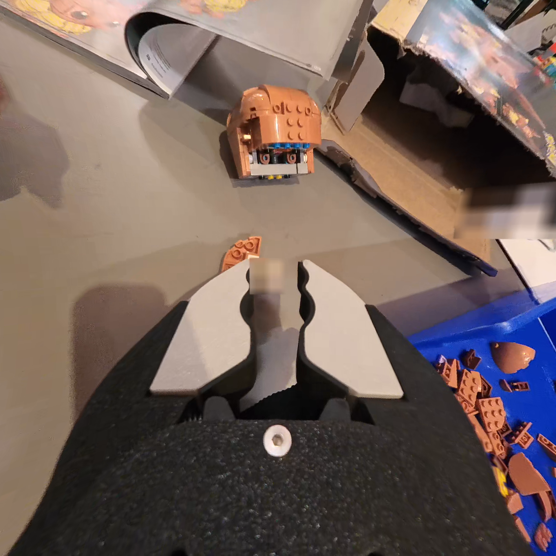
Tell me how far into the scene pixel (x=156, y=43) sits, measured from the camera. Reply in plain English.
=> Estimated at 185 mm.
Order pixel (x=294, y=219) and pixel (x=160, y=182) by distance to the camera: which is closest? Reply in plain English.
=> Going with pixel (x=160, y=182).
depth check: pixel (x=292, y=202) beyond pixel (x=92, y=242)?
=> Yes.
In terms of distance from the camera, does pixel (x=58, y=38) exceed pixel (x=121, y=7)?
=> No.
